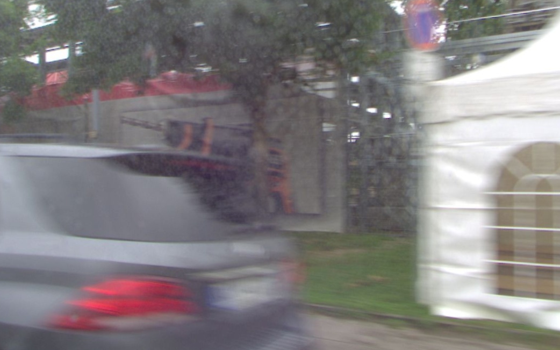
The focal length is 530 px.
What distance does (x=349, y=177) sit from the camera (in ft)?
37.2

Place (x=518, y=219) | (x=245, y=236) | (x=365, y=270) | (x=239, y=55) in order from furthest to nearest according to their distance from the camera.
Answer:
(x=518, y=219)
(x=239, y=55)
(x=365, y=270)
(x=245, y=236)

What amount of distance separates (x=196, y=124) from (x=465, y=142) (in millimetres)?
8848

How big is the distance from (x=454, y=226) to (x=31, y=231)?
4.34 meters

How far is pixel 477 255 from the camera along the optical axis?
5413 millimetres

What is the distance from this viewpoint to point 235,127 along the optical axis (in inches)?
501

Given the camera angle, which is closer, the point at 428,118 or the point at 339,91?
the point at 428,118

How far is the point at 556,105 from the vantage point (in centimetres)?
507

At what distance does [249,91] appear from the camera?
843 cm

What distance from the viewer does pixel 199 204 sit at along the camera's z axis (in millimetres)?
3618

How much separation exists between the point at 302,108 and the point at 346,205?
2419mm

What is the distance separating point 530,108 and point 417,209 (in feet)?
26.4

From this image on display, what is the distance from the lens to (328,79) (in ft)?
37.9

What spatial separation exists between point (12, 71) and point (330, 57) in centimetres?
759

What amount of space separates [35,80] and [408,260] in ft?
32.7

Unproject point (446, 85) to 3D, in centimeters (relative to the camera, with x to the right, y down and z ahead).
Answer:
(168, -87, 552)

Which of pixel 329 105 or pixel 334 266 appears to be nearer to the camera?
pixel 334 266

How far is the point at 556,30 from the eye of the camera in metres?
6.27

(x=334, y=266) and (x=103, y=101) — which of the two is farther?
(x=103, y=101)

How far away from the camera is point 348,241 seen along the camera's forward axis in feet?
34.3

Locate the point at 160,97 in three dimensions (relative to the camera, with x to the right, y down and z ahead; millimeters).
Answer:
(-3187, -1978, 13834)

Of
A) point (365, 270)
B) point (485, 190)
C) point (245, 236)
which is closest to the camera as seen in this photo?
point (245, 236)

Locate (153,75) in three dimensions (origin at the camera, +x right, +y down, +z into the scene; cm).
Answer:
(-192, -147, 793)
